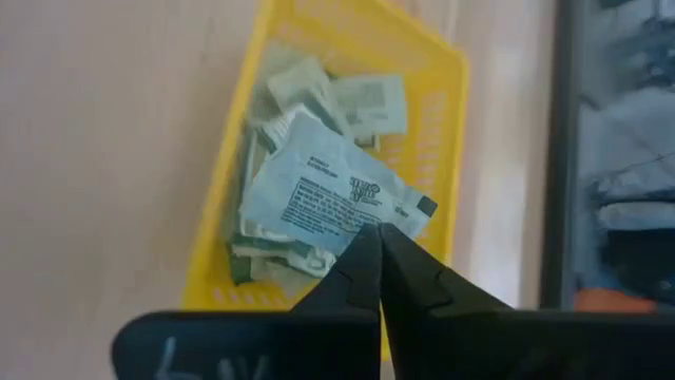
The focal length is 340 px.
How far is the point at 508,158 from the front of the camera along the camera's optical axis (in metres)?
0.302

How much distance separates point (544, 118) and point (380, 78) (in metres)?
0.235

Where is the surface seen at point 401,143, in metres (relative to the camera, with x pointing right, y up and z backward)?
(0.038, 0.028, -0.203)

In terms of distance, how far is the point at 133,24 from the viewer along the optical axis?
5.83 inches

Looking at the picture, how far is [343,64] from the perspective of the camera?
191 mm

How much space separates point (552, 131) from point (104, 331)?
383 millimetres

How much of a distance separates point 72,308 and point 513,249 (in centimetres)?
30.4

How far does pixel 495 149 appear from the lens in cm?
29.1

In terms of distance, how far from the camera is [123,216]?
0.142 metres

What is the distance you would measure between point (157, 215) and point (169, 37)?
82 mm

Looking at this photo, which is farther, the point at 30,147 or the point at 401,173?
the point at 401,173

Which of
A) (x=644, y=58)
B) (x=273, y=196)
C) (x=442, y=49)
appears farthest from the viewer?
(x=644, y=58)

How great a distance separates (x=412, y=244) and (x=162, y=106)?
128mm

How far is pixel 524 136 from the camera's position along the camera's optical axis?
31.9cm

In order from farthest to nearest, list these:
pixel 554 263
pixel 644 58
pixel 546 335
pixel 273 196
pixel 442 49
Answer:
pixel 644 58 > pixel 554 263 > pixel 442 49 > pixel 273 196 > pixel 546 335

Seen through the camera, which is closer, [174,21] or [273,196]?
[273,196]

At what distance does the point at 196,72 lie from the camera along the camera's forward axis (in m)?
0.162

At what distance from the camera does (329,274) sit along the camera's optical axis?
7.0 centimetres

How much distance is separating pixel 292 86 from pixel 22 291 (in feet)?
0.445

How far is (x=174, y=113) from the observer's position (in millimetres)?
155

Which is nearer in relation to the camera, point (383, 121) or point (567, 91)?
point (383, 121)

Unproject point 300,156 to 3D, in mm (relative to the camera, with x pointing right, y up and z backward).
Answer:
(-12, 11, -112)

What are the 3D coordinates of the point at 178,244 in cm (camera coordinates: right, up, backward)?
(-7.1, -2.4, -15.2)
